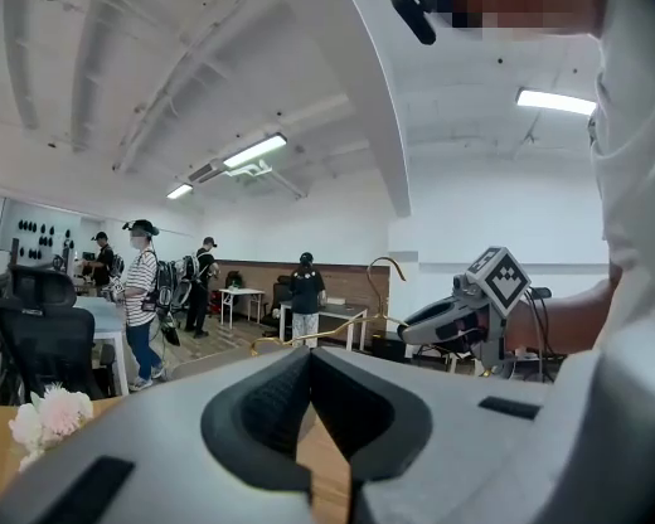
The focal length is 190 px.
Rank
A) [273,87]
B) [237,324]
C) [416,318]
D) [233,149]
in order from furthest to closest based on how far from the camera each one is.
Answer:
[237,324]
[233,149]
[273,87]
[416,318]

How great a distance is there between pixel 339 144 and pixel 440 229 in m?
2.007

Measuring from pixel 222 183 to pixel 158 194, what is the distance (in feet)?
7.659

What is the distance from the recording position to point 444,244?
2576 millimetres

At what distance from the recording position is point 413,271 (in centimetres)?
269.7

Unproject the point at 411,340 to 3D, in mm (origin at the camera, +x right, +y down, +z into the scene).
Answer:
(123, 114, 260)

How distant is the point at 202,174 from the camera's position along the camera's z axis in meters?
2.678

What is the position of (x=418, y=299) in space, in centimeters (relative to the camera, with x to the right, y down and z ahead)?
(136.4, 55.3, 271.8)

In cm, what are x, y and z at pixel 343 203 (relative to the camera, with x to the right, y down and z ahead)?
(30.0, -107.3, 340.3)

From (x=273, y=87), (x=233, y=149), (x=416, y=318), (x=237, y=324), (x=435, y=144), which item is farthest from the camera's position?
(x=237, y=324)

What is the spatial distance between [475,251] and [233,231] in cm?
496.9

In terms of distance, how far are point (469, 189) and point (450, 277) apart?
134.2cm

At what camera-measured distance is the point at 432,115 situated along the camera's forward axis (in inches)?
76.88

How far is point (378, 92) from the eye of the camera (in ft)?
2.515

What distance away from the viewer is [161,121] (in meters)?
1.915

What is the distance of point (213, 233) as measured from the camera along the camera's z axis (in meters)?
4.752

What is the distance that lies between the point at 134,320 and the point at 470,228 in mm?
4072

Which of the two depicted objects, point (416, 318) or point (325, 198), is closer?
point (416, 318)

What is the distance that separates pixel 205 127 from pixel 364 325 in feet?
13.683

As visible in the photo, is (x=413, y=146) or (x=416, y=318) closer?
(x=416, y=318)

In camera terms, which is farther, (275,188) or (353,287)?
(275,188)

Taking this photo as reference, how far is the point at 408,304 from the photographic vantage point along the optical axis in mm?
2692

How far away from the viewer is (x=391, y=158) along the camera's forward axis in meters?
1.347
